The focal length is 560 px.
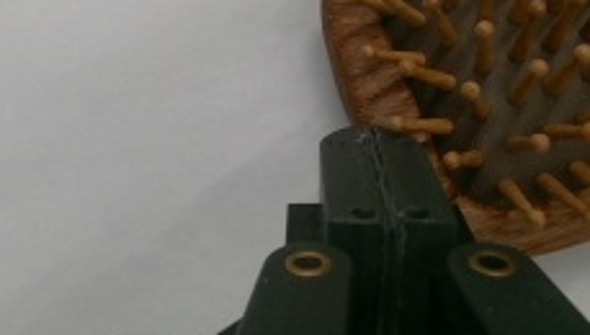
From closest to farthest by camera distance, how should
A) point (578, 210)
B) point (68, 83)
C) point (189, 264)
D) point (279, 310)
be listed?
1. point (279, 310)
2. point (578, 210)
3. point (189, 264)
4. point (68, 83)

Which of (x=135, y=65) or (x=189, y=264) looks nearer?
(x=189, y=264)

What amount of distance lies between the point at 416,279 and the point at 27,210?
0.291 feet

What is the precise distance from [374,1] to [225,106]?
0.044 m

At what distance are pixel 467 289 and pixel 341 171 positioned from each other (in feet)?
0.089

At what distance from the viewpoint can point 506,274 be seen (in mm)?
65

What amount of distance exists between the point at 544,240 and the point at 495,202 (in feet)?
0.033

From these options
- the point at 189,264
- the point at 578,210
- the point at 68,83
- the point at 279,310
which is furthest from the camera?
the point at 68,83

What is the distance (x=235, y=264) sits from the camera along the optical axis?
0.115 meters

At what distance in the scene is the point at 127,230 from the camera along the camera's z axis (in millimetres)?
119

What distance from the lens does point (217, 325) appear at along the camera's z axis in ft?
0.359

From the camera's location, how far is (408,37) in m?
0.109

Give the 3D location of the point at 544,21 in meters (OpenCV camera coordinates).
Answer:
(0.047, -0.027, 0.102)

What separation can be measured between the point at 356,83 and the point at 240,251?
0.042m

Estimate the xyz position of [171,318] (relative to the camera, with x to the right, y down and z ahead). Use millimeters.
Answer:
(-24, 29, 110)

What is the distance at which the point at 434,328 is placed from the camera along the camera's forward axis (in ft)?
0.235

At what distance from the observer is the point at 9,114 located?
13.3cm

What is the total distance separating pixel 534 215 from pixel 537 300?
0.113 ft

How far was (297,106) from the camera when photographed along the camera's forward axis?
0.131m

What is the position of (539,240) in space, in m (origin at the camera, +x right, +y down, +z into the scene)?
(0.041, 0.012, 0.093)

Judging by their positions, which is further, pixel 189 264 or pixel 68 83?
pixel 68 83

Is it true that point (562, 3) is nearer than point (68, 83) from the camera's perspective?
Yes

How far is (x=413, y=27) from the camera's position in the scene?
109 mm
